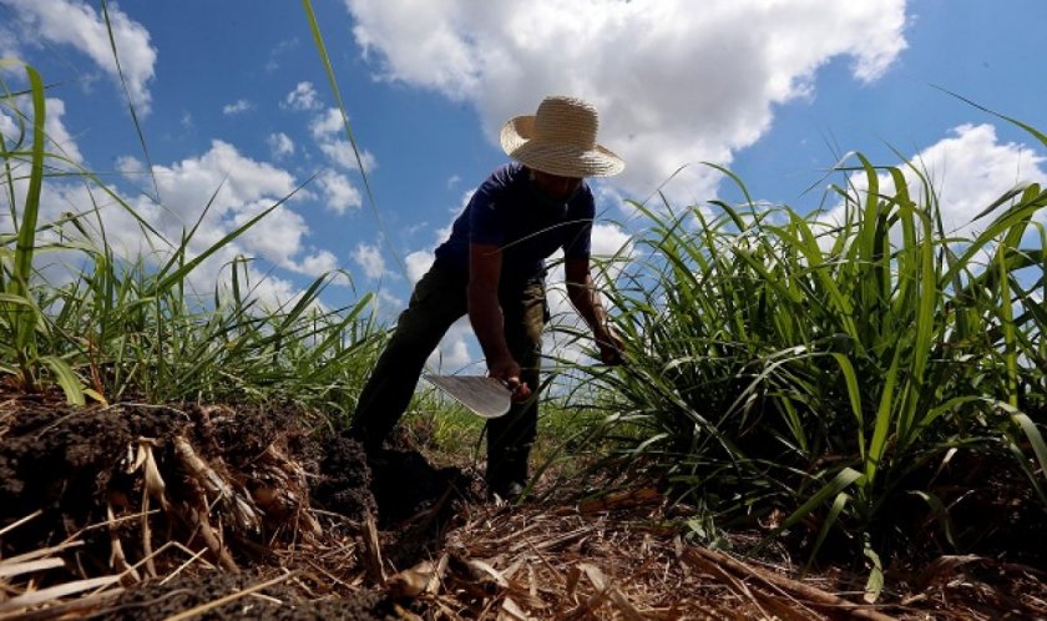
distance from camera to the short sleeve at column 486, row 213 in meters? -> That's 2.9 m.
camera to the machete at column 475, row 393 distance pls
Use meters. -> Its depth is about 2.5 m.
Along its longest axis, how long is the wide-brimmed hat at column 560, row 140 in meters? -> Estimated 0.4 m.
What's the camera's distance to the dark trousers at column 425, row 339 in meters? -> Looks like 3.1 m.
